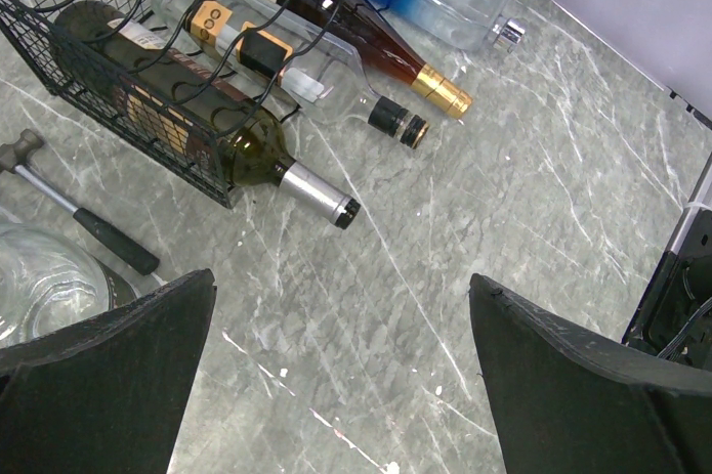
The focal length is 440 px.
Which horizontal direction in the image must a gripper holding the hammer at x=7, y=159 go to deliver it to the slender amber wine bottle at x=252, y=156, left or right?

Right

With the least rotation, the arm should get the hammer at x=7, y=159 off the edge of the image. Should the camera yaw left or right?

Right

